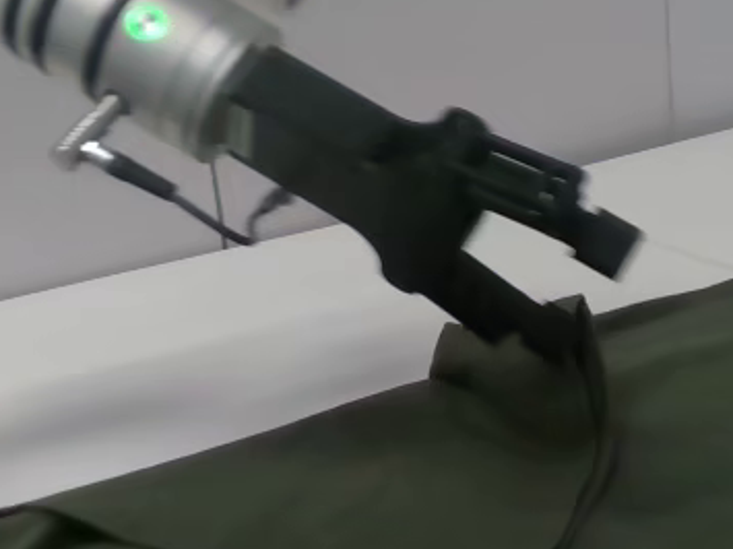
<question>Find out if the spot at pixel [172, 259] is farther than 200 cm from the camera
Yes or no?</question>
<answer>no</answer>
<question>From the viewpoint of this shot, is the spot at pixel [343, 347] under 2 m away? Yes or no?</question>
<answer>yes</answer>
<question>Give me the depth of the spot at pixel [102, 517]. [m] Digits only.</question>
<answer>0.470</answer>
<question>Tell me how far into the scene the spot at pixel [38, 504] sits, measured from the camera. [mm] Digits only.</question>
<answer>476</answer>
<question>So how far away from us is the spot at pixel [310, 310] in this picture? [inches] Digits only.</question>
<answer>27.8</answer>
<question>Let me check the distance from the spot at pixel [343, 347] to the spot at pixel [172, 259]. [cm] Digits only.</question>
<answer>23.6</answer>
